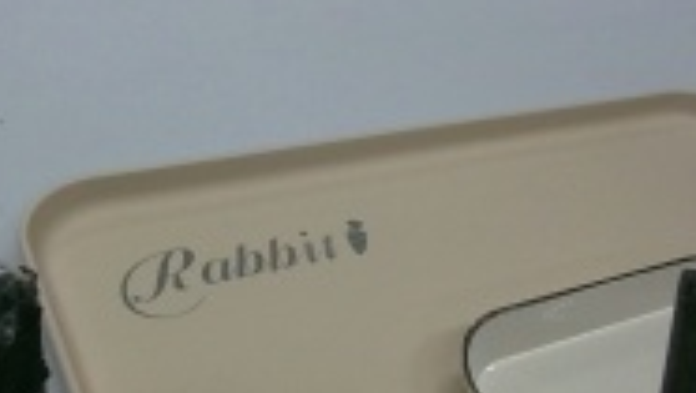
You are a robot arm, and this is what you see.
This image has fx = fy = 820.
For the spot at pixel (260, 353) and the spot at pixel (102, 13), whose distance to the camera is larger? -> spot at pixel (102, 13)
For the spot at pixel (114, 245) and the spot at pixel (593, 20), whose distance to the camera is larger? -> spot at pixel (593, 20)
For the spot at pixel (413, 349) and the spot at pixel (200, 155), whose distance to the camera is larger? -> spot at pixel (200, 155)
